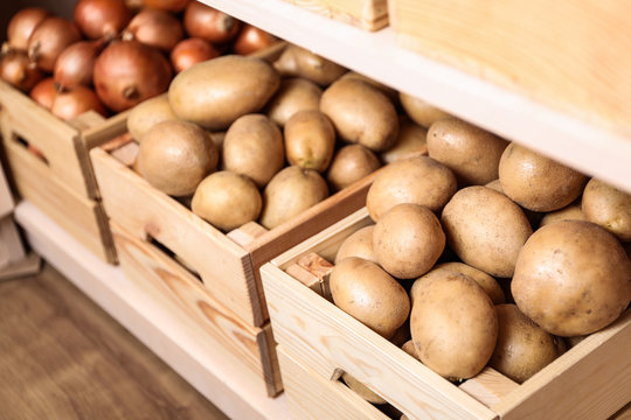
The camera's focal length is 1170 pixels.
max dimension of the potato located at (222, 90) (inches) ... 4.0
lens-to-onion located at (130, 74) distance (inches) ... 45.6
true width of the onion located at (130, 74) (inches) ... 3.0
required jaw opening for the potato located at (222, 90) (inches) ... 2.4
